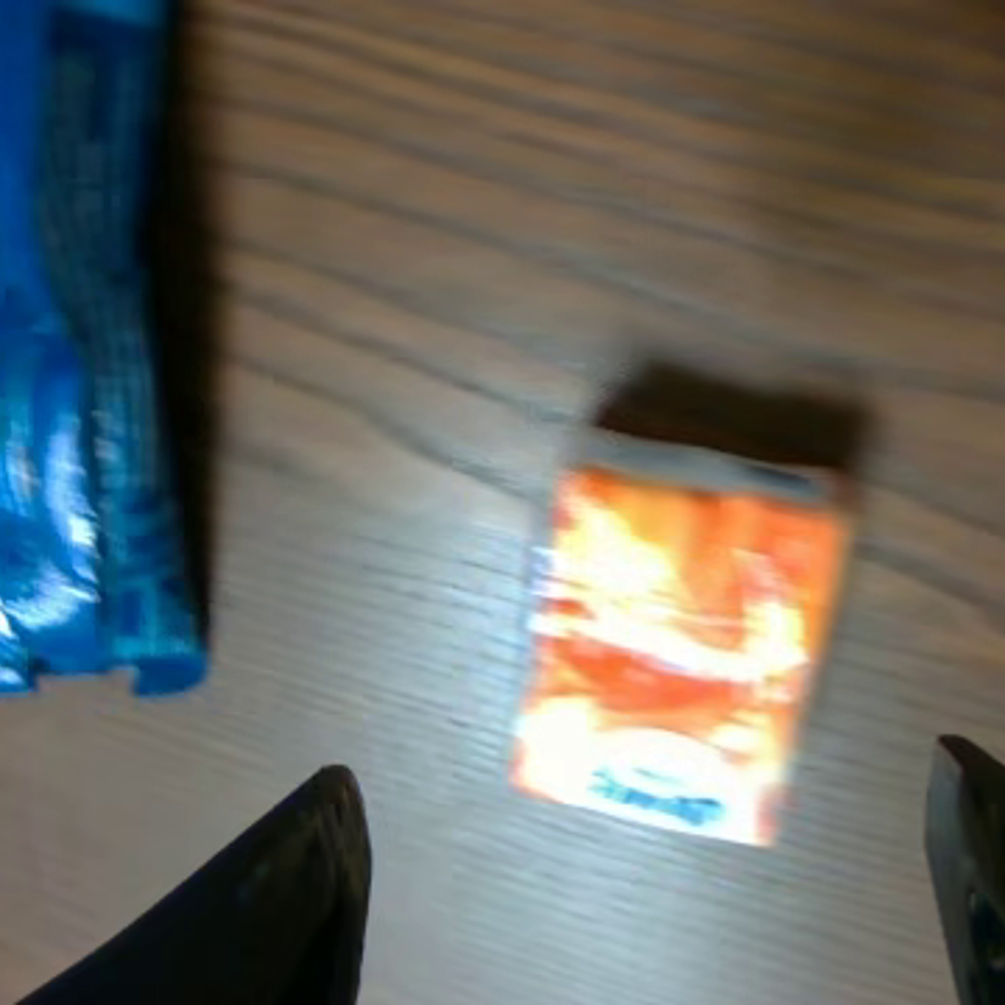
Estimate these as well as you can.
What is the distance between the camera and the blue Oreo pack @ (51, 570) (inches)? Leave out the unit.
7.2
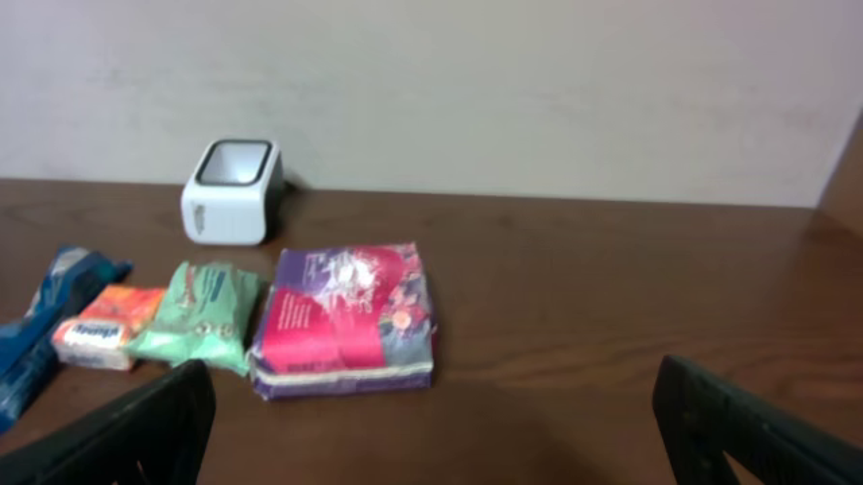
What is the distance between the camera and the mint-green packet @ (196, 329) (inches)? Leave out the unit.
12.3
